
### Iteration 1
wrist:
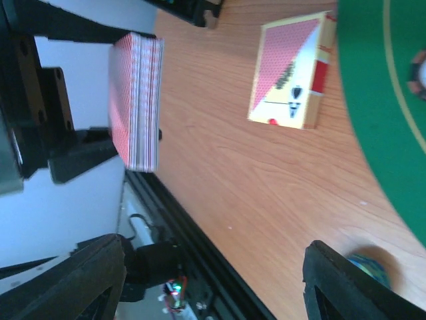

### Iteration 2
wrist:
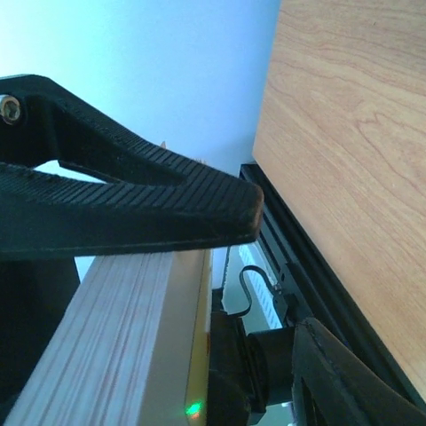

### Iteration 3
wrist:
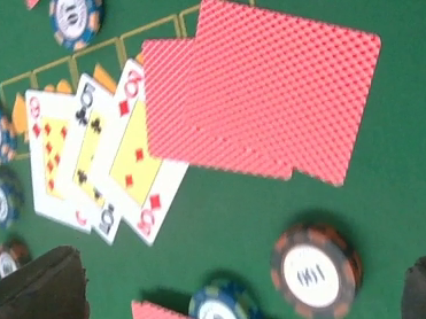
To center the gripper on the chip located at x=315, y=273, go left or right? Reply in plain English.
Right.
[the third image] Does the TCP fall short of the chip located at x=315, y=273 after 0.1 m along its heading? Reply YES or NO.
NO.
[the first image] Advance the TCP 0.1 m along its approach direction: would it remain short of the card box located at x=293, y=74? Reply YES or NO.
YES.
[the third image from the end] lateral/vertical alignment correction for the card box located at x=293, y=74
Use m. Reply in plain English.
That's 0.064 m right and 0.041 m up.
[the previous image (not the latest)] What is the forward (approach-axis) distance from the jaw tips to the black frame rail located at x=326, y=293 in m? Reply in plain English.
About 0.190 m, forward only.
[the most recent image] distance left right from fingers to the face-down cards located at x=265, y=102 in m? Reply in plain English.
0.007 m right.
